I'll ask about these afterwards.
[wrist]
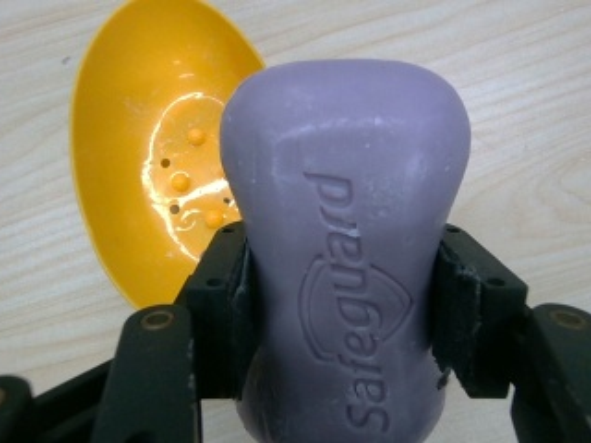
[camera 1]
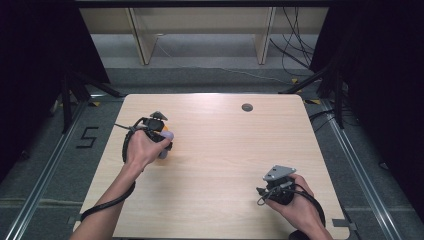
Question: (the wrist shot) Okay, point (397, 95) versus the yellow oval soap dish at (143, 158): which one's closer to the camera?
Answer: point (397, 95)

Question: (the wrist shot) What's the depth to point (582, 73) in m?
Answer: 0.203

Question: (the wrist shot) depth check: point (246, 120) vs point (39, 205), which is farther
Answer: point (39, 205)

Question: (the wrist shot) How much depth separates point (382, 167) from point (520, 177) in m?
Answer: 0.124

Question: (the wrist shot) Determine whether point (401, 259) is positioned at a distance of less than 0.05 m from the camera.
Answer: no

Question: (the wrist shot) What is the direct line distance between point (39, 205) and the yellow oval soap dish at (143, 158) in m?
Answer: 0.068

